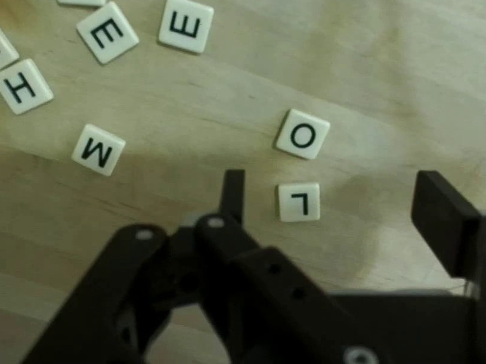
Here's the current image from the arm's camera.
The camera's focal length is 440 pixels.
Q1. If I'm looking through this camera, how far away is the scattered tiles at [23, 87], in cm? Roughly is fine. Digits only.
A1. 18

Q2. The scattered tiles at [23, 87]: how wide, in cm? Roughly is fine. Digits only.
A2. 2

